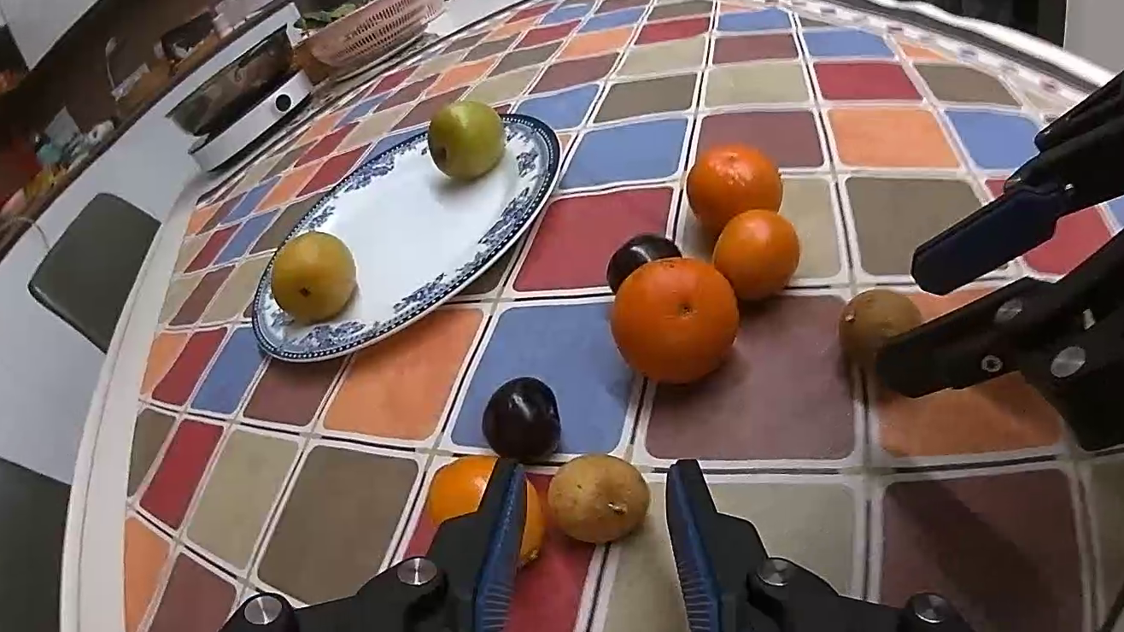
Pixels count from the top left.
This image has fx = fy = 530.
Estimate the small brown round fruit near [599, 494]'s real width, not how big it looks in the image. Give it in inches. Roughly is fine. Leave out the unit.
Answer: 1
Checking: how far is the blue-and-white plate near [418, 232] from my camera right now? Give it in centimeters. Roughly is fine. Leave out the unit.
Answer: 29
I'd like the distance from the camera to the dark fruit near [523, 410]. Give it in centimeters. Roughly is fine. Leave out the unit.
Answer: 17
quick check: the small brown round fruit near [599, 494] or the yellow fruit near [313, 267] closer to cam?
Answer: small brown round fruit
